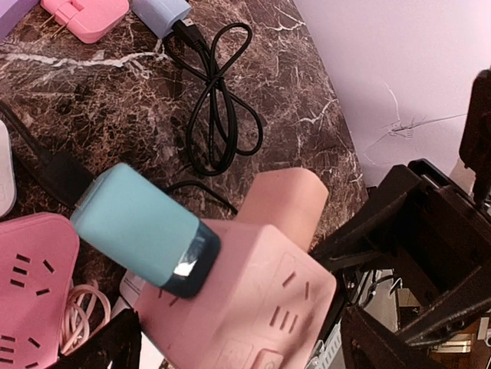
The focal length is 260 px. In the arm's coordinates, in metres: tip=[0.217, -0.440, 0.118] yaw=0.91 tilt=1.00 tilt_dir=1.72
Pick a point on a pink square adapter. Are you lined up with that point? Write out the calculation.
Pink square adapter: at (256, 315)
Where the gripper would land, going straight down: (245, 325)
Gap right in the image ≈ -0.010 m, ignoring height (the point only appears right of the landing spot because of the viewpoint)
Gap up in the image ≈ 0.008 m
Image right, in the arm's axes = (cos(yaw), sin(yaw)) = (cos(0.91), sin(0.91)) = (0.614, 0.790)
Image up, in the arm's axes = (-sin(yaw), cos(yaw)) = (-0.790, 0.614)
Move = gap right × image right + gap up × image up = -0.010 × (0.614, 0.790) + 0.008 × (-0.790, 0.614) = (-0.012, -0.003) m
New position = tip + move = (0.217, -0.440) + (-0.012, -0.003) = (0.205, -0.443) m
Distance to move = √((-0.012)² + (-0.003)²) = 0.012 m
Lined up (within 0.02 m)? 0.012 < 0.02, so yes
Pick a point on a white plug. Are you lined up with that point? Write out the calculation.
White plug: at (11, 196)
Where the gripper would land, going straight down: (245, 325)
Gap right in the image ≈ -0.086 m
Gap up in the image ≈ 0.052 m
Image right, in the arm's axes = (cos(yaw), sin(yaw)) = (cos(0.91), sin(0.91)) = (0.614, 0.790)
Image up, in the arm's axes = (-sin(yaw), cos(yaw)) = (-0.790, 0.614)
Move = gap right × image right + gap up × image up = -0.086 × (0.614, 0.790) + 0.052 × (-0.790, 0.614) = (-0.094, -0.036) m
New position = tip + move = (0.217, -0.440) + (-0.094, -0.036) = (0.123, -0.476) m
Distance to move = √((-0.094)² + (-0.036)²) = 0.101 m
Lined up (within 0.02 m)? 0.101 ≥ 0.02, so no
